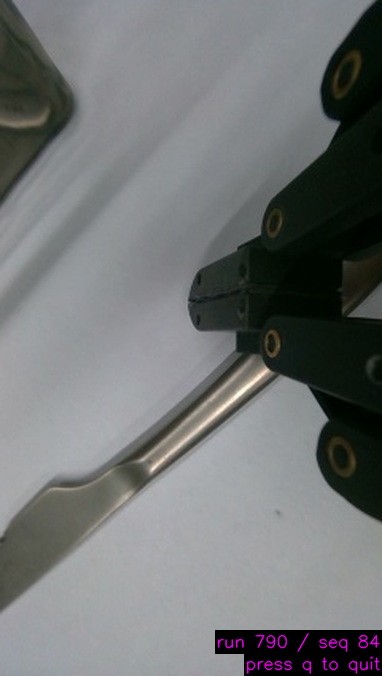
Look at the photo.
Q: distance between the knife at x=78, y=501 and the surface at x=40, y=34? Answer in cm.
I get 16.2 centimeters.
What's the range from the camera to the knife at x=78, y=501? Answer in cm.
I'd estimate 11.8 centimeters.
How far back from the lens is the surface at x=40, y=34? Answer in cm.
12.0 centimeters, roughly.
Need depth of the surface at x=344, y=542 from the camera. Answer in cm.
It's 10.4 centimeters away.
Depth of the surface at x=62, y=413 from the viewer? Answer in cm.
Maybe 11.9 centimeters.
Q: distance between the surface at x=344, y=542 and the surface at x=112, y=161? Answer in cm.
Roughly 14.2 centimeters in a straight line.
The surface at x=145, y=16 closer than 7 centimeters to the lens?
No
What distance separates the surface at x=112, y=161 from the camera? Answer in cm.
Estimated at 11.5 centimeters.
